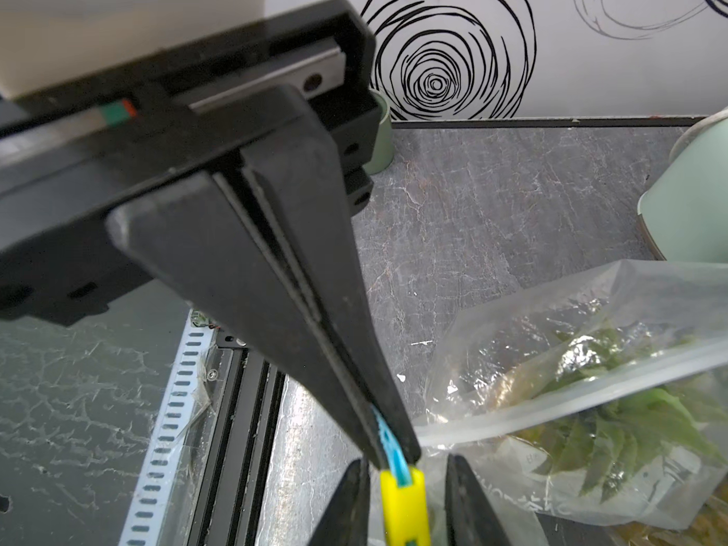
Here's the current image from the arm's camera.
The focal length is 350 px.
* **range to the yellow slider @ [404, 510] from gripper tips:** 0.8 in
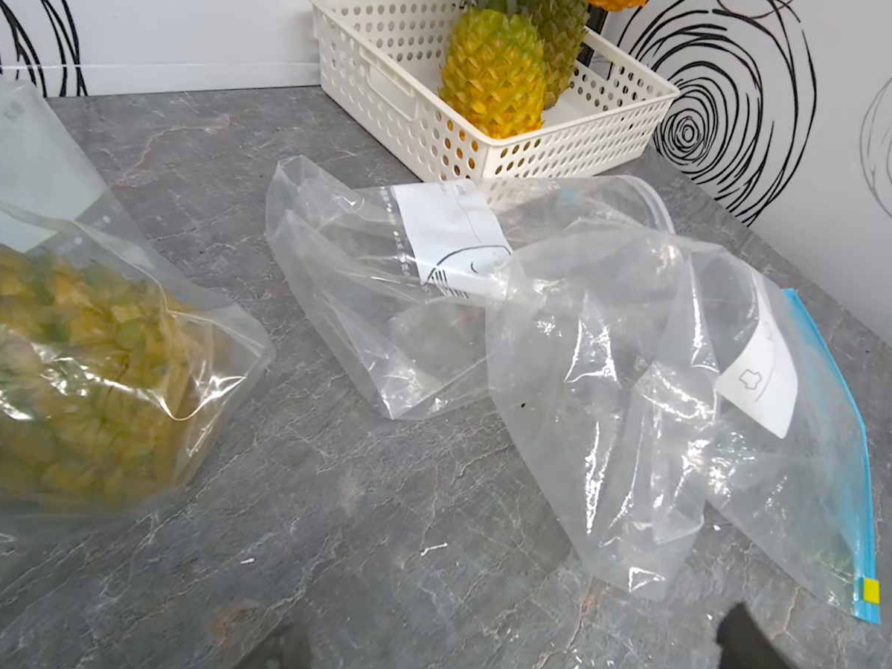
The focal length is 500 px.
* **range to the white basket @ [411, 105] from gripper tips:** 16.9 in
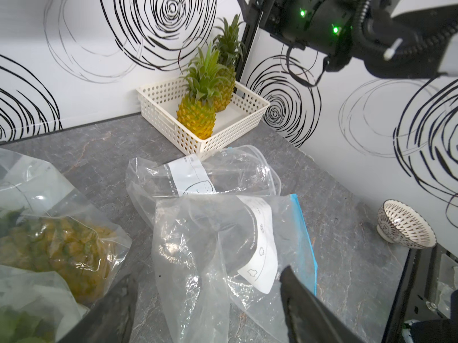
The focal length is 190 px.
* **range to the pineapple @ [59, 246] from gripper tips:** 8.4 in
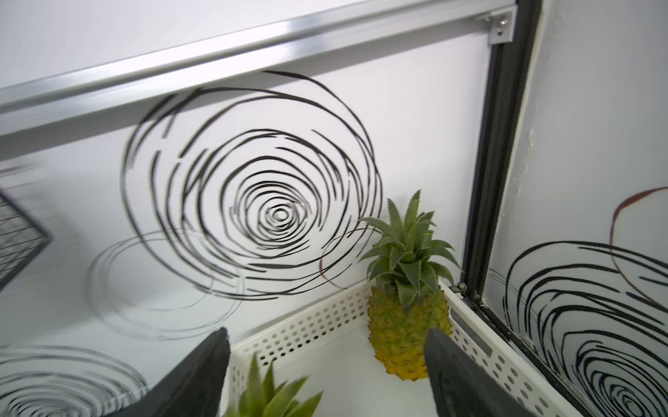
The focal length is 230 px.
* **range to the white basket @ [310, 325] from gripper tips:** 12.4 in
